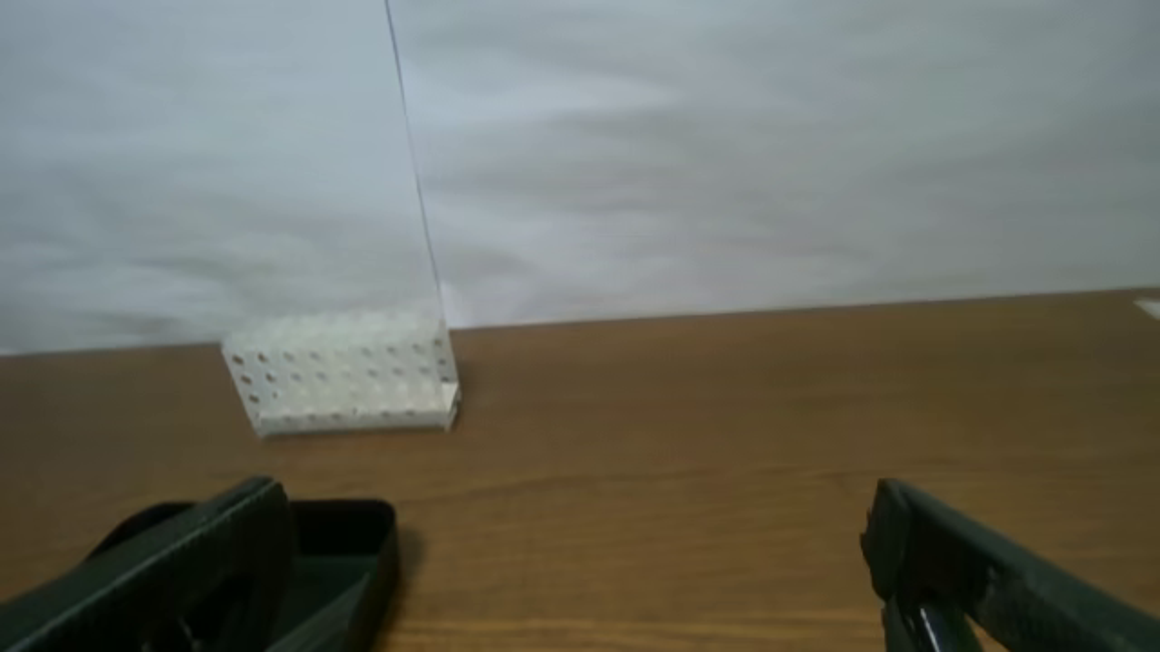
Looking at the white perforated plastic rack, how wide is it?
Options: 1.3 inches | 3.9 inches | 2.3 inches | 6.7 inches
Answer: 3.9 inches
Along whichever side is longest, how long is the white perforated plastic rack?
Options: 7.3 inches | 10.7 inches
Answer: 7.3 inches
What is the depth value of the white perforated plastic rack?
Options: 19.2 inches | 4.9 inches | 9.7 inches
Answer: 19.2 inches
